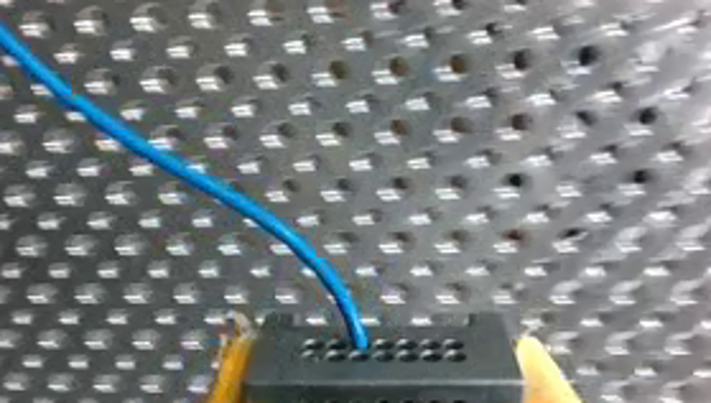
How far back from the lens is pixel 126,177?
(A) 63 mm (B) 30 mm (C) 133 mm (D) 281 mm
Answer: D
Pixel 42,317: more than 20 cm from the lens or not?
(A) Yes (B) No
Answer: A
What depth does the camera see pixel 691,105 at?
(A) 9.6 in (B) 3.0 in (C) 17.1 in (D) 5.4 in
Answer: A
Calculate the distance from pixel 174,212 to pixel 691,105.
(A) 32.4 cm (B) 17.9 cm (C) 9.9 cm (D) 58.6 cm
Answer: B
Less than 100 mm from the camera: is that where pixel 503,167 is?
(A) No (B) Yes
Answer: A
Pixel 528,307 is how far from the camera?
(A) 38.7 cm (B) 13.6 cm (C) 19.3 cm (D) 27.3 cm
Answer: D
